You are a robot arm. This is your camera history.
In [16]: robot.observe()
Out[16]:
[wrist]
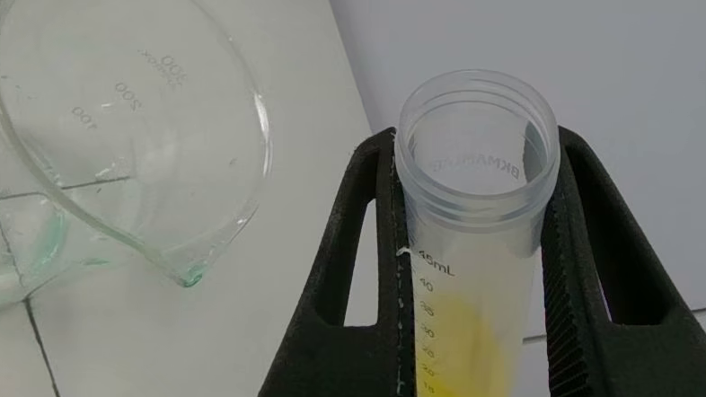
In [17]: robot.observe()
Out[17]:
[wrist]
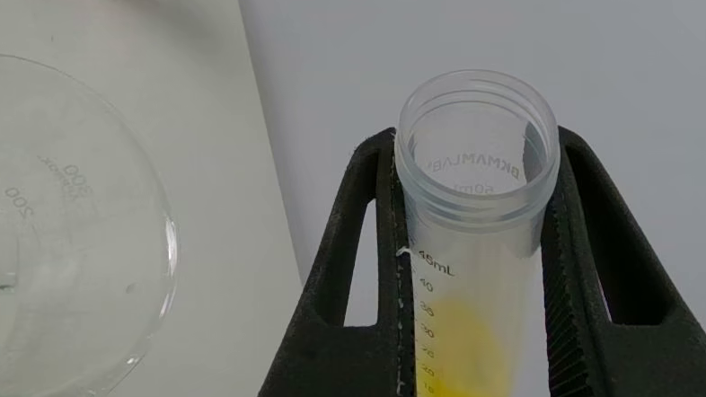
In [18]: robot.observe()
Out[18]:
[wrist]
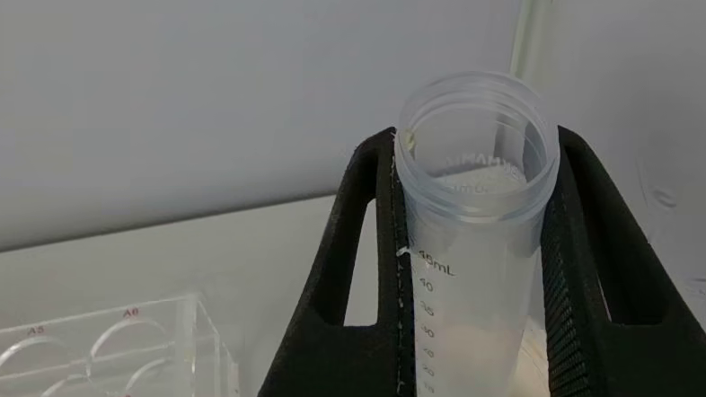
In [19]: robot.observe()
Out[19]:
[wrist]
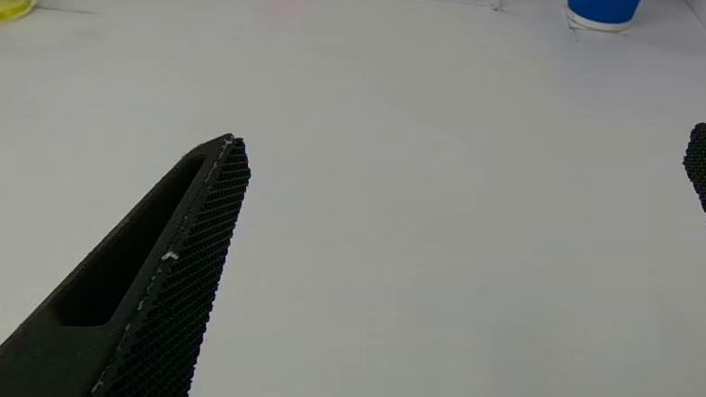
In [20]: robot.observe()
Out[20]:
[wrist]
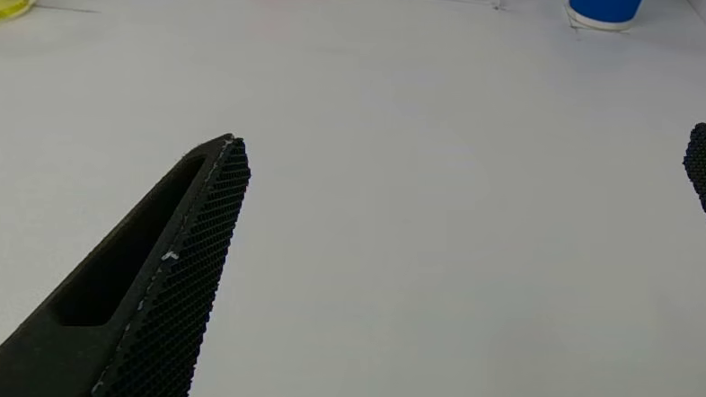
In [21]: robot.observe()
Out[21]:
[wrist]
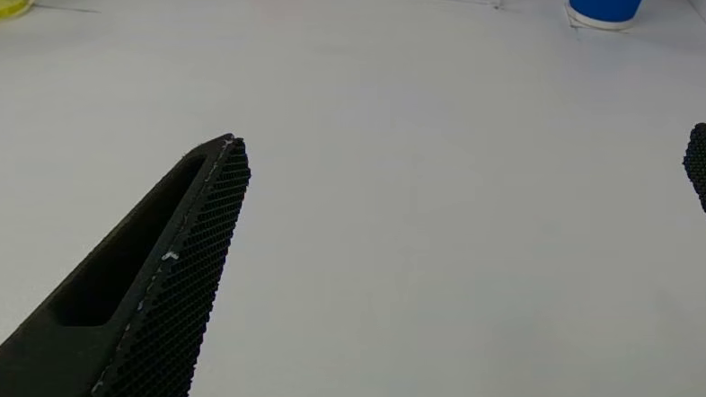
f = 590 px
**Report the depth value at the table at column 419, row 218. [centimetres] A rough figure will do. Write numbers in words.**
thirty centimetres

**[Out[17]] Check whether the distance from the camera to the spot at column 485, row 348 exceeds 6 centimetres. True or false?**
true

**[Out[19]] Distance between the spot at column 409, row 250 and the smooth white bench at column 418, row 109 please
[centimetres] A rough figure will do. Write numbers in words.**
twelve centimetres

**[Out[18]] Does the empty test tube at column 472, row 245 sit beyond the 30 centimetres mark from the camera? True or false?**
false

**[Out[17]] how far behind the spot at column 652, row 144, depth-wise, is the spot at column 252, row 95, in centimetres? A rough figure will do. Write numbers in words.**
ten centimetres

